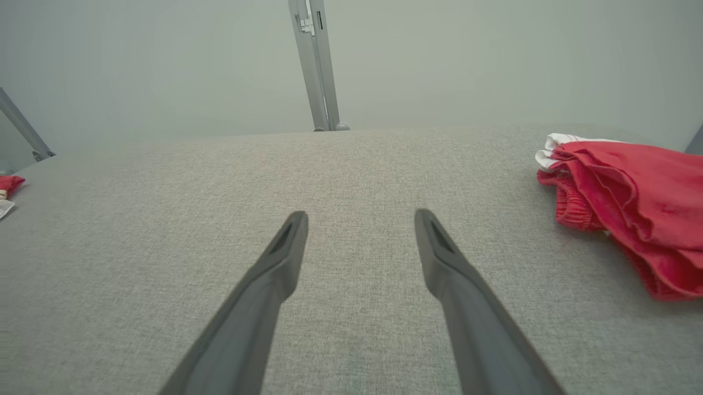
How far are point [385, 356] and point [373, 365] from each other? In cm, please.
Estimated: 0.8 cm.
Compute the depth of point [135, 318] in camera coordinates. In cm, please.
Looks like 18.5 cm.
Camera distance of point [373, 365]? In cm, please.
Maybe 15.0 cm.
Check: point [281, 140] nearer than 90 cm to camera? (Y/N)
Y.
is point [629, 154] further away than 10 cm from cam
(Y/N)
Y.
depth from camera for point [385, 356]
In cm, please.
About 15.2 cm from the camera.
